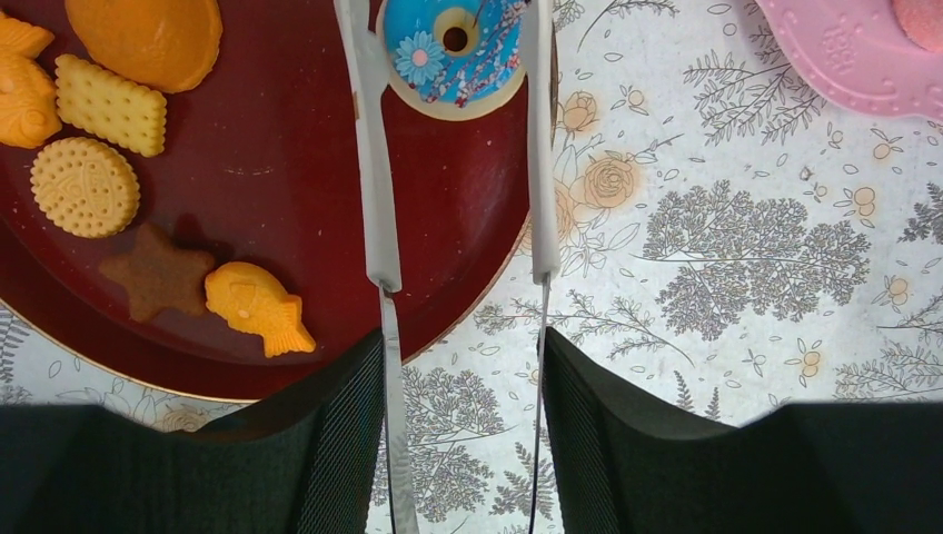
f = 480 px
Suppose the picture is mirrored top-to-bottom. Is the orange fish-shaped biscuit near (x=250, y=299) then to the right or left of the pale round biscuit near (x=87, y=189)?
right

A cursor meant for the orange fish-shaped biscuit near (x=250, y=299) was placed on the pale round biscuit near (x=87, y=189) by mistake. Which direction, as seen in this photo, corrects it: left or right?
right

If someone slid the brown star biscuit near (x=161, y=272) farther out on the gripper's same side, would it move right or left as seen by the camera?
left

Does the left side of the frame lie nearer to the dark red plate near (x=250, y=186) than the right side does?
yes

